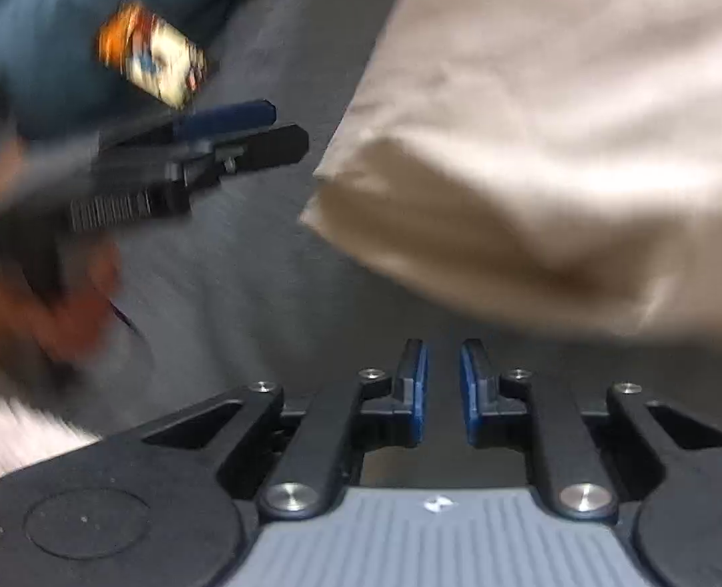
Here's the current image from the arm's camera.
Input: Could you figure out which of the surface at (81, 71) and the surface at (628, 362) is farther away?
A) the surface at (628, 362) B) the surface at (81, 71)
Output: B
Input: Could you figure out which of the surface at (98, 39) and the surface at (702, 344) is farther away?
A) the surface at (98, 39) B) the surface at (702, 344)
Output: A
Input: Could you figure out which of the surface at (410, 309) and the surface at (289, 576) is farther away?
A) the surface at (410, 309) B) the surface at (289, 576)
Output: A
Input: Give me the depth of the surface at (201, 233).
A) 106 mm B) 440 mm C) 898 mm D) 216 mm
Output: B
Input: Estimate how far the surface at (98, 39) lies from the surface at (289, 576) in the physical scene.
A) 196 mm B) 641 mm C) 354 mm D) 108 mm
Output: B
